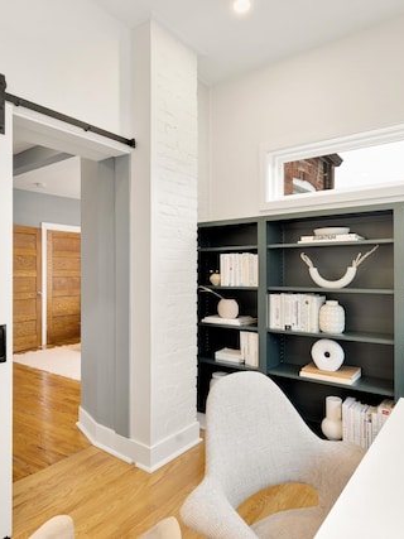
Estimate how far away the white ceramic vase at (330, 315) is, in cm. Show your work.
Edges: (332, 299), (332, 334)
Physical size ≈ 23.2 cm
Apparent size = 334 − 299 = 35 px
Focal length ≈ 370 px
Depth = focal length × physical size ÷ apparent size = 370 × 23.2 ÷ 35 = 245.3 cm
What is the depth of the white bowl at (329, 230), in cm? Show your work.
Edges: (313, 232), (350, 229)
Physical size ≈ 25.3 cm
Apparent size = √((350 − 313)² + (232 − 229)²) = 37 px
Depth = focal length × physical size ÷ apparent size = 370 × 25.3 ÷ 37 = 253.0 cm
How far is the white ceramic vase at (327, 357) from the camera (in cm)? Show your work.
Edges: (310, 355), (345, 355)
Physical size ≈ 23.4 cm
Apparent size = 345 − 310 = 35 px
Depth = focal length × physical size ÷ apparent size = 370 × 23.4 ÷ 35 = 247.4 cm
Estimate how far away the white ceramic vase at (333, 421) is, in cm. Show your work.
Edges: (331, 395), (331, 440)
Physical size ≈ 29.5 cm
Apparent size = 440 − 395 = 45 px
Depth = focal length × physical size ÷ apparent size = 370 × 29.5 ÷ 45 = 242.6 cm
